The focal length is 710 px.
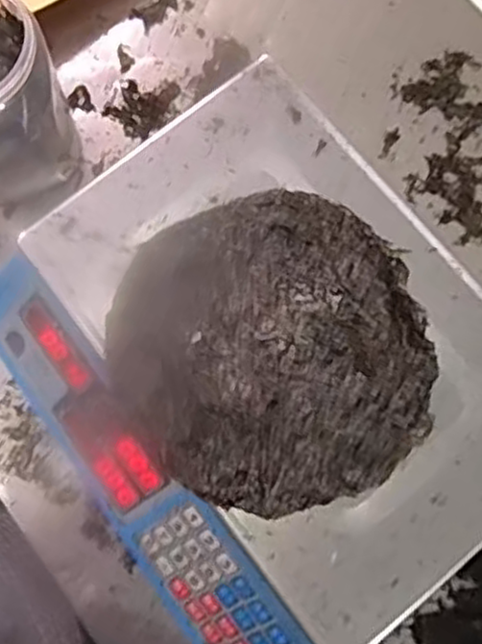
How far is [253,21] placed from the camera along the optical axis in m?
0.714

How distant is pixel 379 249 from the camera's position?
46.9cm

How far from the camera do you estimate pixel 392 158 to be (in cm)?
70.9

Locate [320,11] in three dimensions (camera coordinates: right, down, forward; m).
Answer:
(0.085, -0.326, 0.722)

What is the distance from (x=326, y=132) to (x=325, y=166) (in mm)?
26

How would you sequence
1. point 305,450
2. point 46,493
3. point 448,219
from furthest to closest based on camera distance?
point 448,219 > point 46,493 > point 305,450

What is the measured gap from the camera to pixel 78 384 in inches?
20.54

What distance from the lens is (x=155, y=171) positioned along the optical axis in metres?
0.488

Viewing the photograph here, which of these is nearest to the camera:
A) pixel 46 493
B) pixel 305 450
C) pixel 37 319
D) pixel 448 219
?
pixel 305 450

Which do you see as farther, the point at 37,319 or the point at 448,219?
the point at 448,219

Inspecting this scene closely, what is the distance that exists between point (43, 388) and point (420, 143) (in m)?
0.435

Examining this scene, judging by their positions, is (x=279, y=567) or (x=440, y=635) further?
(x=440, y=635)

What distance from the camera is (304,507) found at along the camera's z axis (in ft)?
1.510

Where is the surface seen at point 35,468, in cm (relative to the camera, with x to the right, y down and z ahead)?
(-18.4, 12.9, 64.4)

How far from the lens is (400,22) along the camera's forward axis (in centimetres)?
72.7

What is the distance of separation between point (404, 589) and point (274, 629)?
8.9 cm

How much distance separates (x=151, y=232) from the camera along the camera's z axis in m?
0.482

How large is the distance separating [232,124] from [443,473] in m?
0.266

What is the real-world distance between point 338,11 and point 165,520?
1.729ft

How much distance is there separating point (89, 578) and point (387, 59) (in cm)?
56.7

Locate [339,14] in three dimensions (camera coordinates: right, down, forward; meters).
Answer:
(0.104, -0.321, 0.721)

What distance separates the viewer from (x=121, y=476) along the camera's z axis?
0.531 m
